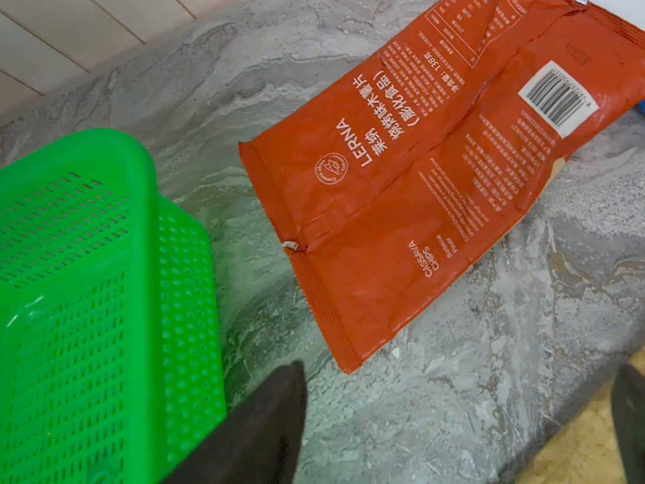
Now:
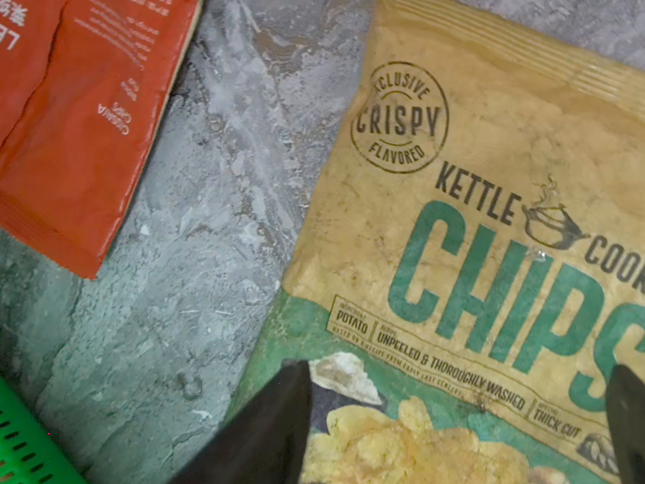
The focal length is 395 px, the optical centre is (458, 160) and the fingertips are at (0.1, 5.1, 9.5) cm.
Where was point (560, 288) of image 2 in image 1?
out of view
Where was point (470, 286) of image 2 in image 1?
out of view
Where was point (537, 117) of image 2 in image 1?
out of view
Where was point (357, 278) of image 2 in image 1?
out of view
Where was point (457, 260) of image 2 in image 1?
out of view
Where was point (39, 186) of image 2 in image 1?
[342, 276]
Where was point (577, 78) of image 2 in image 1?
out of view
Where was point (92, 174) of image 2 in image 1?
[383, 289]
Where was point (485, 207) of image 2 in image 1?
out of view
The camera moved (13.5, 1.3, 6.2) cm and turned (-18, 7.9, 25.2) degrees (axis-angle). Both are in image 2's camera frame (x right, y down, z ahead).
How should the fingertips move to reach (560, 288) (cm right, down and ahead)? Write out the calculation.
Same point in image 1: out of view, so can't triangulate
Depth ≈ 16.8 cm
Right of the camera ≈ 4.4 cm
Down from the camera ≈ 5.1 cm
Offset = (right, down, depth) − fingertips = (4.4, 5.1, 16.8) − (0.1, 5.1, 9.5) = (4.3, 0.0, 7.3) cm
Is that point where the fingertips would close? no
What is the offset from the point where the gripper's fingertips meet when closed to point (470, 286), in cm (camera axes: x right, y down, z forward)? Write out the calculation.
Same point in image 1: out of view, so can't triangulate
Depth ≈ 17.7 cm
Right of the camera ≈ 0.5 cm
Down from the camera ≈ 5.3 cm
Offset = (right, down, depth) − fingertips = (0.5, 5.3, 17.7) − (0.1, 5.1, 9.5) = (0.4, 0.2, 8.2) cm
Is that point where the fingertips would close? no
